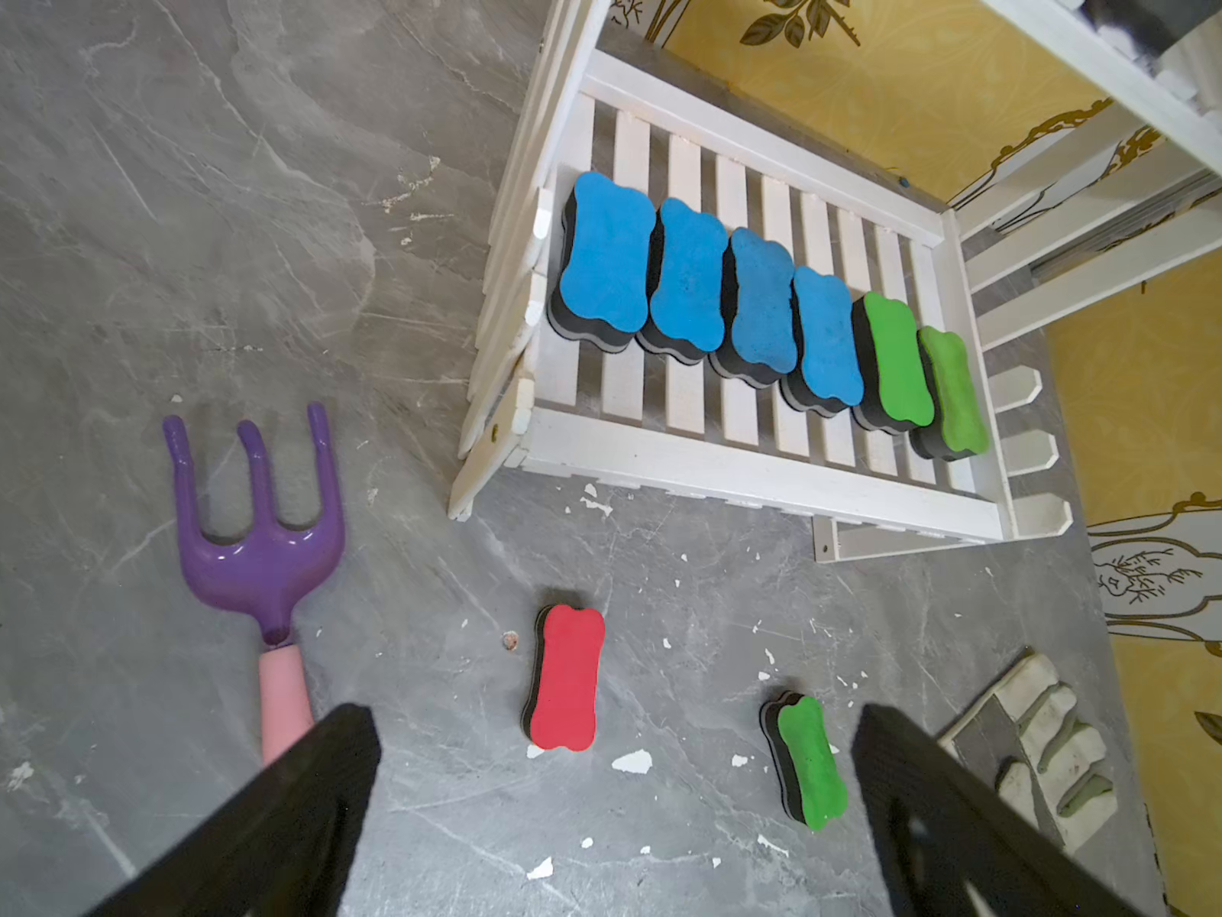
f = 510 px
Could you tell me whether the red eraser would fit into a gap 8 cm wide? Return a boolean. True
Along the viewing direction, how far away is the purple garden fork in cm? No need to be exact. Answer in a sentence. It's about 27 cm away.
